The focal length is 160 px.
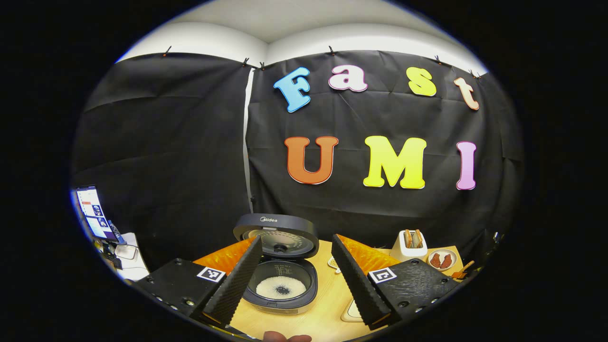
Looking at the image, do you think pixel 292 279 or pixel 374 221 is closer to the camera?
pixel 292 279

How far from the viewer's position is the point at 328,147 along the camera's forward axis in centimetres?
83.0

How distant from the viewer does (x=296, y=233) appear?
29.1 cm

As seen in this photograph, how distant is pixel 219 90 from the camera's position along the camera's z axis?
77.1cm

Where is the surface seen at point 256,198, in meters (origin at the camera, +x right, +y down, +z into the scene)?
(-0.331, 0.218, 1.020)

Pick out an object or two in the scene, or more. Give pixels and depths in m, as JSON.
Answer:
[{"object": "rice cooker", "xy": [280, 266], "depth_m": 0.393}]

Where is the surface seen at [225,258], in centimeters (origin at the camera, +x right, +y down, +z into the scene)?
(-6.1, 7.7, 8.9)

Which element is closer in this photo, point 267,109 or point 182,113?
point 182,113

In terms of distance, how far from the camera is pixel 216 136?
82.2cm

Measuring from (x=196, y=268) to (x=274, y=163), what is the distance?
906 mm

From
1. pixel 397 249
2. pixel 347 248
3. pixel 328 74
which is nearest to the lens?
pixel 347 248

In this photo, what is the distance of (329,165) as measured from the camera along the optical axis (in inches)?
32.91

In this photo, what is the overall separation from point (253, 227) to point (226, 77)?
111.9 centimetres

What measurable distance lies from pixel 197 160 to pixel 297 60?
1.04 meters

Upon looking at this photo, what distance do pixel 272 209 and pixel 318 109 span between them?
0.79 meters

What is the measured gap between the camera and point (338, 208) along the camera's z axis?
825 millimetres

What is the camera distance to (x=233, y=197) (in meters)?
0.94

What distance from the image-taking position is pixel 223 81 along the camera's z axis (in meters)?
0.78
